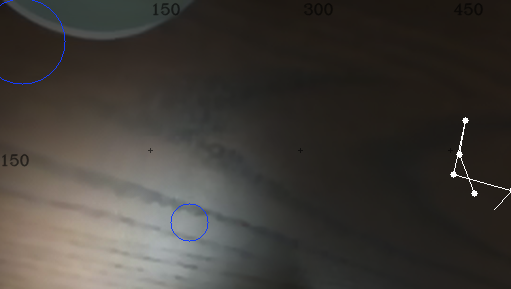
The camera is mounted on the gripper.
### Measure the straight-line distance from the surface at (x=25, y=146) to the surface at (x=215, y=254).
About 9.8 cm, straight-line.

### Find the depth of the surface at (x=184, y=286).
29.3 cm, roughly.

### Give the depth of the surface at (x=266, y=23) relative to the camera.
It's about 26.2 cm away.

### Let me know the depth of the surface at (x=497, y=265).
Somewhere near 28.0 cm.

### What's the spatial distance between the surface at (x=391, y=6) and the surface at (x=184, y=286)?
roughly 15.9 cm

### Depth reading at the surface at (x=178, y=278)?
Somewhere near 29.2 cm.

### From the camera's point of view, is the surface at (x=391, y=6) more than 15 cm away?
yes

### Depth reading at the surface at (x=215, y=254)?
Close to 28.8 cm.

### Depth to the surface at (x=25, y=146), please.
Somewhere near 28.1 cm.

